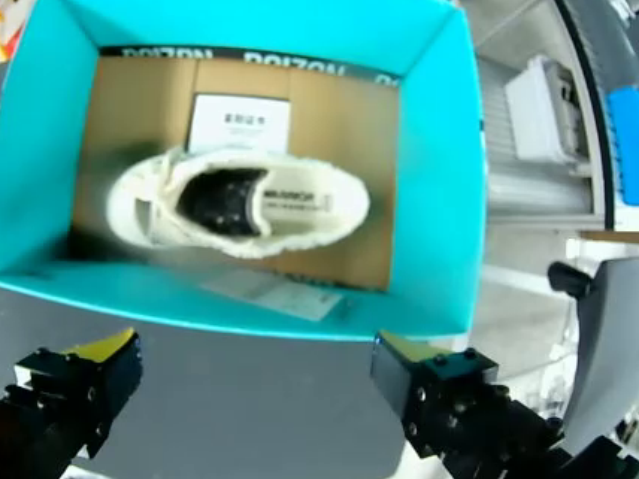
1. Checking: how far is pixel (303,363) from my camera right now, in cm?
~35.7 centimeters
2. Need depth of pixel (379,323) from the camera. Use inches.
~9.0 inches
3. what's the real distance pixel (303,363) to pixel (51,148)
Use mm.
~373 millimeters
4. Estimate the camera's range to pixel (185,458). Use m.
~0.336 meters
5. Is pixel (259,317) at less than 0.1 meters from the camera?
no
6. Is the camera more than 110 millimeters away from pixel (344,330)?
yes
